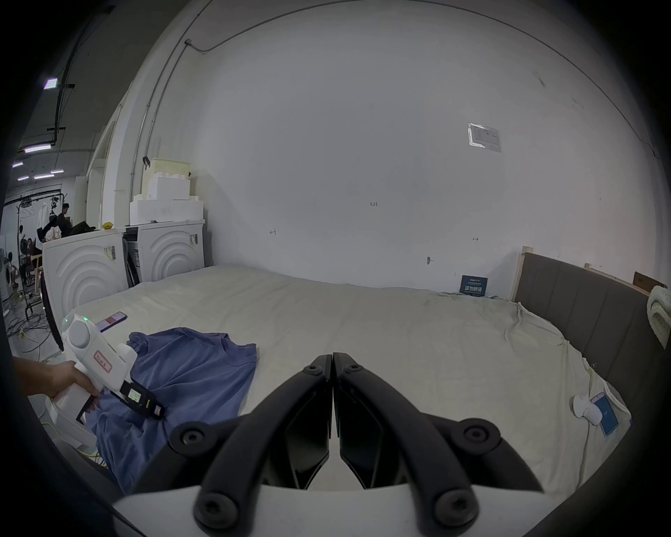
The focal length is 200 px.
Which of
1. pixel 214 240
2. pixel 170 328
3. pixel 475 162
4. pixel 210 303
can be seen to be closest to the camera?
pixel 170 328

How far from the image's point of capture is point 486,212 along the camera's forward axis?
89.6 cm

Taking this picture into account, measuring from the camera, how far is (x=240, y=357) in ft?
1.417

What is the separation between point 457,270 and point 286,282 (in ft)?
3.196

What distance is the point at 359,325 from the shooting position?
644 mm

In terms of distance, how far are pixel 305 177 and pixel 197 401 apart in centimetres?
120.0

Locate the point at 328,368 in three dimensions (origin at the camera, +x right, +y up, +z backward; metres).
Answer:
(-0.004, -0.049, -0.089)

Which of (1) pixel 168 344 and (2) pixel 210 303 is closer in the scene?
(1) pixel 168 344

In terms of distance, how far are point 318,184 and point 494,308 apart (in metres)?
1.177

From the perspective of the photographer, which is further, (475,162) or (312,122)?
(312,122)

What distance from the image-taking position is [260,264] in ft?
4.399

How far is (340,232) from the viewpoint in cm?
114.9

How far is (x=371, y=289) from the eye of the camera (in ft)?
3.378

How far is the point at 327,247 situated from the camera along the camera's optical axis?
118.6 cm

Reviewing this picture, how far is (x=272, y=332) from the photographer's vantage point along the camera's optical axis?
568mm

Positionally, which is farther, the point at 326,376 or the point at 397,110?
the point at 397,110

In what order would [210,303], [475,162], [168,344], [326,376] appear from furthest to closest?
[475,162] → [210,303] → [168,344] → [326,376]

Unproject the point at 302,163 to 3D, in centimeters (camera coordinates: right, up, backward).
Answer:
(-20.8, 66.0, -112.1)

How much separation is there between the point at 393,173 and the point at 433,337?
869mm

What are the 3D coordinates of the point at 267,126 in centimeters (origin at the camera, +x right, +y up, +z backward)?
(-48.5, 101.6, -112.2)

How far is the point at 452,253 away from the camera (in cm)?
100.1

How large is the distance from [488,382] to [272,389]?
51.0 centimetres

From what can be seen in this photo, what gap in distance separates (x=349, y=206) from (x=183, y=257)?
1.188 metres
